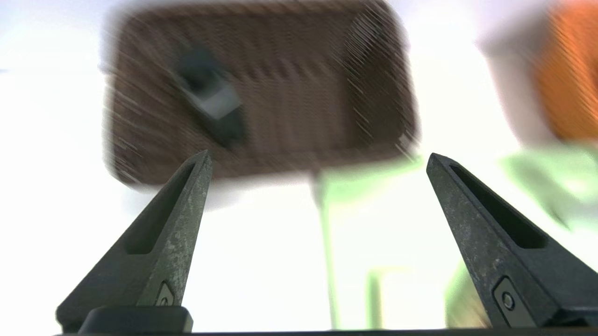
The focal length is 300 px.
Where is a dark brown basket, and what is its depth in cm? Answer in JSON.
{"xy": [310, 55], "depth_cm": 40.3}
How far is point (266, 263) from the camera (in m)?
0.34
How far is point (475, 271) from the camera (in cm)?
9.3
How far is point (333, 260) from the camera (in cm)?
34.6
